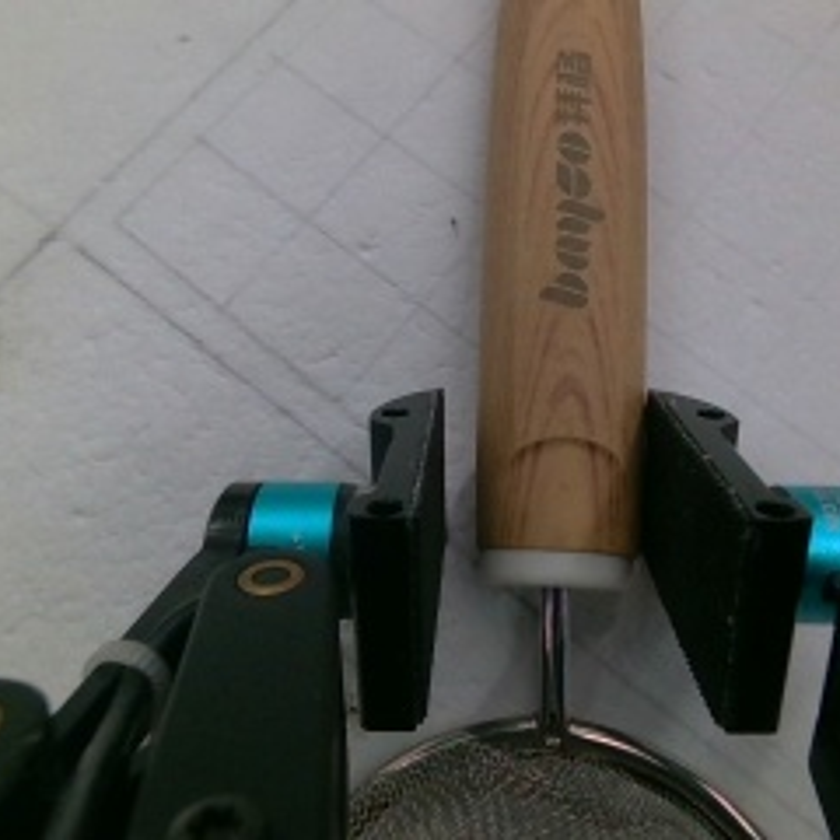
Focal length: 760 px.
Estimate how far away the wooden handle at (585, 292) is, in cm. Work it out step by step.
True size ~ 2.2 cm
Edge pixels: (486, 289), (643, 294)
Apparent size = sqrt((643 - 486)**2 + (294 - 289)**2) = 157 px
Distance = focal length * true size / apparent size = 760 * 2.2 / 157 = 10.6 cm
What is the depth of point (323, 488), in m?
0.083
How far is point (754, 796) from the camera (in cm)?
10.4
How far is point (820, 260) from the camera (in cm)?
12.4
